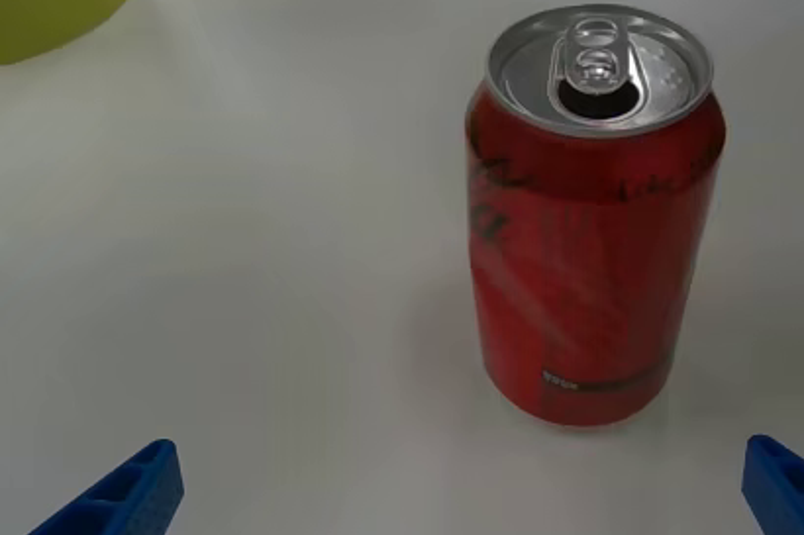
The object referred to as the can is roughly five inches long.
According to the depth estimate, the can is seven inches from the camera.
